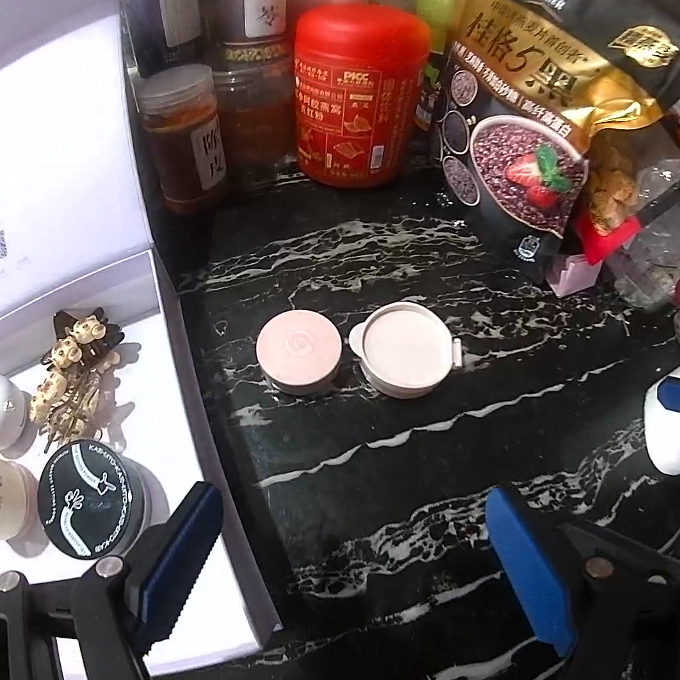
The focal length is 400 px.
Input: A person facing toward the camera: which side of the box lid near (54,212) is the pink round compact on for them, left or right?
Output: left
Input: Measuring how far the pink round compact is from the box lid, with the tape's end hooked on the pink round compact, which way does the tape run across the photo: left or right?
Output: left
